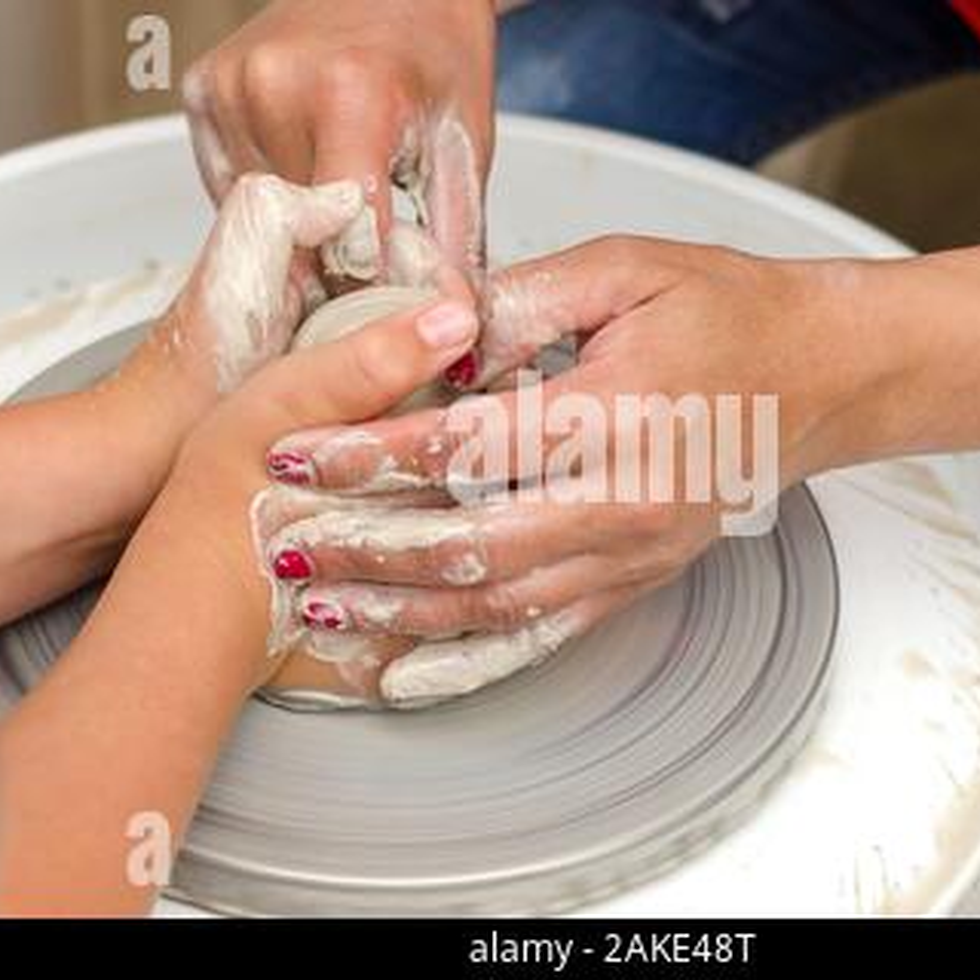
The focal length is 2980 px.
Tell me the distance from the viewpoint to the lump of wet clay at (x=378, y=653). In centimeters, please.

It's roughly 97.7 cm from the lens.

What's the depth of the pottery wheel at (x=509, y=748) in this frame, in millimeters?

973 mm, roughly.

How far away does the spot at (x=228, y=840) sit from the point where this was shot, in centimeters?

It's 93.7 cm away.

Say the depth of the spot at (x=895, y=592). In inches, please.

The spot at (x=895, y=592) sits about 42.1 in away.

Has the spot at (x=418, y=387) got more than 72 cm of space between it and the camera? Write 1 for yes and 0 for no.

1

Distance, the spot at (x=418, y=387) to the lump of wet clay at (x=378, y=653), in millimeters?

It comes to 89 mm.

